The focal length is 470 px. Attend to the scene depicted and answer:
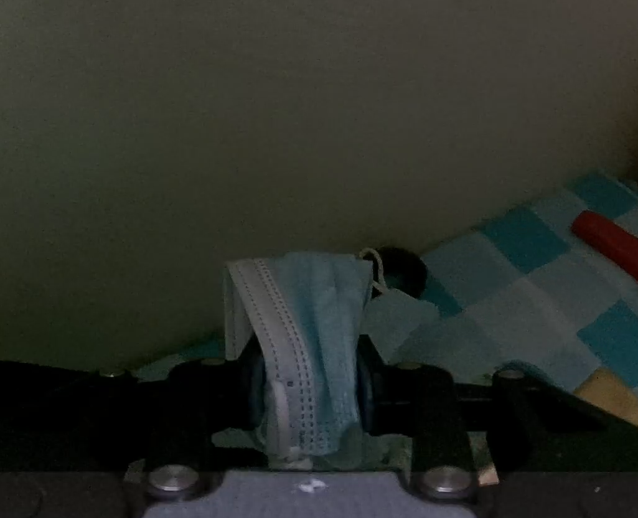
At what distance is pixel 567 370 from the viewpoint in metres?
0.248

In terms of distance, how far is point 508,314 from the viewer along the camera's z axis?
0.915 ft

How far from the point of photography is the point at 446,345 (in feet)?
0.873

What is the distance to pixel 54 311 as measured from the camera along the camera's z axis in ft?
0.675

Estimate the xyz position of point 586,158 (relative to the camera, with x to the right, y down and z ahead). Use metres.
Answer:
(0.235, -0.086, 0.352)

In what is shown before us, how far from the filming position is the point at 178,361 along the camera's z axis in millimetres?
263

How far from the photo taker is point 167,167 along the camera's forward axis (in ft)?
0.602

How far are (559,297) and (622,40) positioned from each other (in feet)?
0.663

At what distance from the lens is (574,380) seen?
24.3 cm

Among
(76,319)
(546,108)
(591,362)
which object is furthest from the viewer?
(546,108)

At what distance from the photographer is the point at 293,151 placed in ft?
0.687

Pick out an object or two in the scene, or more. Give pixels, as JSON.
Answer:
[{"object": "folded light blue face mask", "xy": [310, 339]}]

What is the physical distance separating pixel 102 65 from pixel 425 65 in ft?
0.482

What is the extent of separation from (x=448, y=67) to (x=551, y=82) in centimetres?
10.1

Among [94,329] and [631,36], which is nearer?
[94,329]

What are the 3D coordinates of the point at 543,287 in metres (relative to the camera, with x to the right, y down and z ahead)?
(0.154, 0.021, 0.292)

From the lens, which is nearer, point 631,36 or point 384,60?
point 384,60

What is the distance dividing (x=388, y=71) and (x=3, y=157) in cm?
17.0
